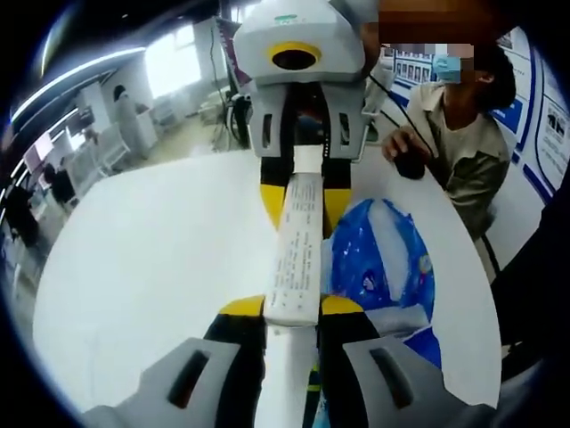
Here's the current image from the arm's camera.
1. Which one is more distant from the lens: the blue-and-white soft package at (378, 267) or the white table at (151, 259)?
[a] the blue-and-white soft package [b] the white table
[b]
2. How far away does the surface at (346, 266) sit from the point where this was shot?
[a] 3 centimetres [b] 9 centimetres [c] 14 centimetres [d] 5 centimetres
[c]
3. From where this photo was taken, how far away is the surface at (220, 215)?
[a] 14 centimetres [b] 26 centimetres
[b]
4. What's the spatial distance between the white table at (151, 259) and the blue-and-white soft package at (378, 267)?
[a] 17 centimetres [b] 28 centimetres
[b]
5. Give me the range from the camera to the surface at (276, 203).
[a] 15 centimetres [b] 2 centimetres [c] 4 centimetres [d] 8 centimetres
[a]
6. Camera-to-surface at (252, 329) range?
[a] 5 centimetres [b] 3 centimetres [c] 2 centimetres [d] 7 centimetres
[d]
